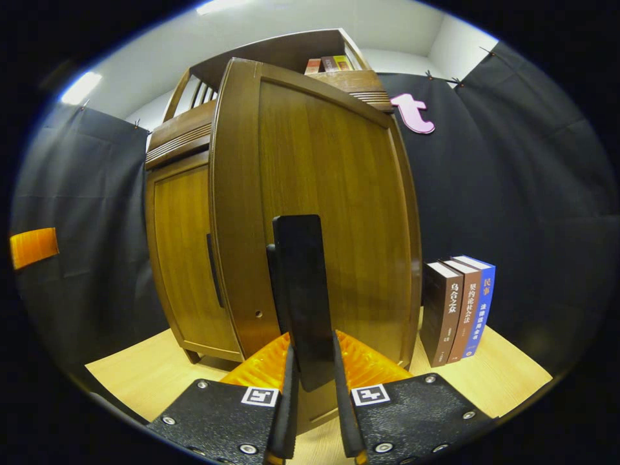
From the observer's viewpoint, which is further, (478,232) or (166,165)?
(478,232)

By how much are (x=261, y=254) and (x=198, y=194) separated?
1.003 ft

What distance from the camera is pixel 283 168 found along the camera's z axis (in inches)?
6.68

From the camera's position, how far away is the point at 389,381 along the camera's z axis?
0.231ft

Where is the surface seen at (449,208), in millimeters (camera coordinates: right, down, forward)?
(597, -121, 736)

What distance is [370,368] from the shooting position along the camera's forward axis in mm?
86

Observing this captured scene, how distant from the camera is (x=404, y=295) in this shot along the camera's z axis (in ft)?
0.931

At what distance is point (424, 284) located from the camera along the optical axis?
49.5 centimetres

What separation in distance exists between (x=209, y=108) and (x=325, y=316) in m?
0.518

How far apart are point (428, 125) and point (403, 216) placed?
0.834 m

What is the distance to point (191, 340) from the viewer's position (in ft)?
1.331

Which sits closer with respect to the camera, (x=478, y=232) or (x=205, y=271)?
(x=205, y=271)

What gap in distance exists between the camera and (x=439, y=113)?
722 mm

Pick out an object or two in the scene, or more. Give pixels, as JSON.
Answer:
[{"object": "tabletop", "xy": [152, 371]}]

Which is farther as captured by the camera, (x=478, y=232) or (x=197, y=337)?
(x=478, y=232)

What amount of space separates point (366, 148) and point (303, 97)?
0.354 feet

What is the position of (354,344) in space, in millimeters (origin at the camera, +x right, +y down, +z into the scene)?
(30, 84, 117)

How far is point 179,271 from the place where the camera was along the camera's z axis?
0.382 m
